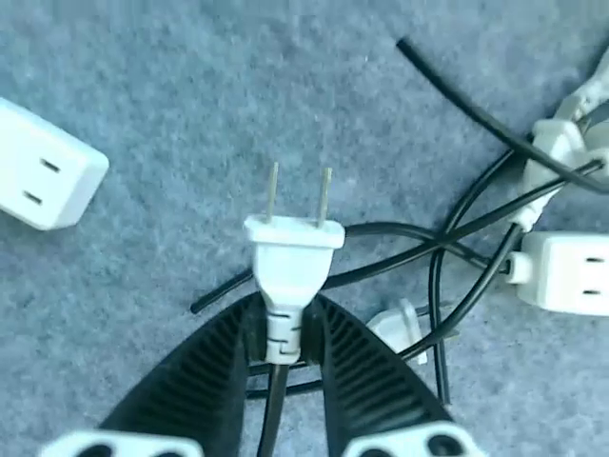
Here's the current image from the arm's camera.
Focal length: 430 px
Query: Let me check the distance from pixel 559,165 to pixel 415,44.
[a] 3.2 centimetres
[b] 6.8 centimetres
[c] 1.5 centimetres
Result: b
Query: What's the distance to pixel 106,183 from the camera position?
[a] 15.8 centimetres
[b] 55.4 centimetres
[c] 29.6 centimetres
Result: a
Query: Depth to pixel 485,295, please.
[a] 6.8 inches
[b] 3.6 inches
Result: a
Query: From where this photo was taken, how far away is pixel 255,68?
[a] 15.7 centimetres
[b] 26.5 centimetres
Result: a
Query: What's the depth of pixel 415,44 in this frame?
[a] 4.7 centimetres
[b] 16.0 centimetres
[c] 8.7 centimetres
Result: b
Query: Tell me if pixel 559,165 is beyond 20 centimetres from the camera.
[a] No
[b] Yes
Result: a
